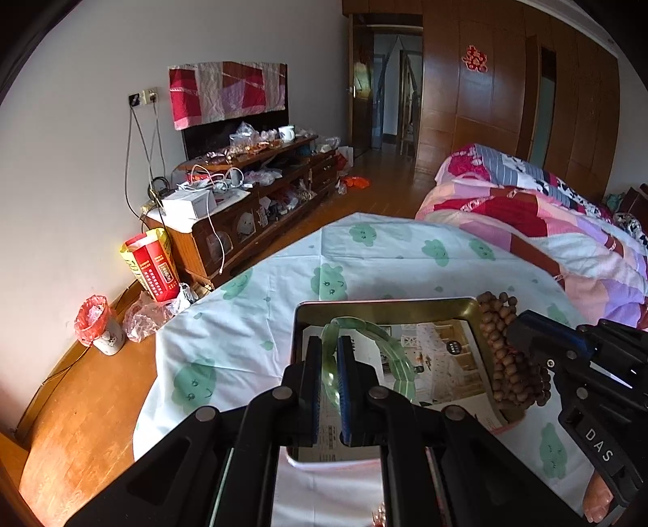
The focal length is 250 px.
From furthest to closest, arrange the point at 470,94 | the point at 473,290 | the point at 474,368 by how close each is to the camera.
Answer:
1. the point at 470,94
2. the point at 473,290
3. the point at 474,368

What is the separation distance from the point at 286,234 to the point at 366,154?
2.484 metres

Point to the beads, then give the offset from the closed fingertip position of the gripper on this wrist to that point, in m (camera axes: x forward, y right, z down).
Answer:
[506,357], offset (0.021, 0.142, 0.027)

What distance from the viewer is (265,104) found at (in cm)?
128.4

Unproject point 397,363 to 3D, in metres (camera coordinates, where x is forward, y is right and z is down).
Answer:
(0.135, 0.041, 0.049)

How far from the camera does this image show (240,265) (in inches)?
48.34

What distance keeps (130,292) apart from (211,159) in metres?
0.831

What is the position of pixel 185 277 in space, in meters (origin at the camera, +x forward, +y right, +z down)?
(1.146, -0.734, -0.007)

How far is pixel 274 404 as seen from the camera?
0.233ft

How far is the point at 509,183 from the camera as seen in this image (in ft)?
2.863

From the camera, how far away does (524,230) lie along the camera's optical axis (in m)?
0.567

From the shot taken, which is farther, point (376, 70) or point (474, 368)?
point (376, 70)

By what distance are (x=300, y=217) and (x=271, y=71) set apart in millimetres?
1071

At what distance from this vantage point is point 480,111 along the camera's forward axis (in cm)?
184.4

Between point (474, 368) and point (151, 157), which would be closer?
point (474, 368)

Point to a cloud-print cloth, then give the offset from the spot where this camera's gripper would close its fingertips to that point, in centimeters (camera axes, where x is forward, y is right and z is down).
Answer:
(243, 333), offset (12.1, -8.8, 2.2)

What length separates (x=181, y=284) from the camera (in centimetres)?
108.2

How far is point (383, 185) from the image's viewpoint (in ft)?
7.587

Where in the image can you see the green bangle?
[367, 357]

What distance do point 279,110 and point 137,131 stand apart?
98.9cm
